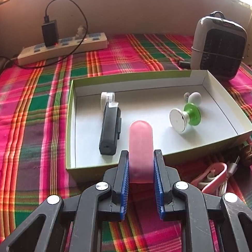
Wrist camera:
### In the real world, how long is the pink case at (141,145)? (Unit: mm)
47mm.

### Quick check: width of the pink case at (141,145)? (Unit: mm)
17mm.

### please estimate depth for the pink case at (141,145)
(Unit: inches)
4.4in.

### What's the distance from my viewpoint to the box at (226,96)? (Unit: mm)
234mm.

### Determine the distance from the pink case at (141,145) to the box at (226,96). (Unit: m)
0.194m.

